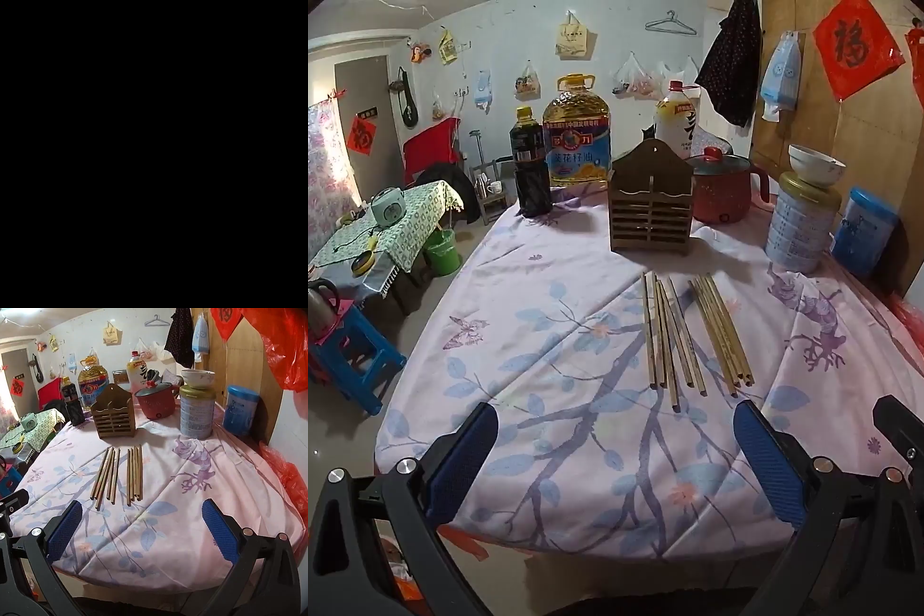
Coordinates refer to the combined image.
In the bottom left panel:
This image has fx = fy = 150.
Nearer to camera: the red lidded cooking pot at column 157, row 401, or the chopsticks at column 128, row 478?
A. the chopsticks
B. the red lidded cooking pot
A
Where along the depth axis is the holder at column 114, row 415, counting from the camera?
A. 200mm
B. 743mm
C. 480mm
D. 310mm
C
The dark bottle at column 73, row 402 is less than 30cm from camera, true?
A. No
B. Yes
A
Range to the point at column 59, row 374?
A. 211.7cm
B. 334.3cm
A
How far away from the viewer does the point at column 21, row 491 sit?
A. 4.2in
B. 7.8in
A
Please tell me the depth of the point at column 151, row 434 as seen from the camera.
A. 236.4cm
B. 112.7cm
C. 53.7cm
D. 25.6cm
C
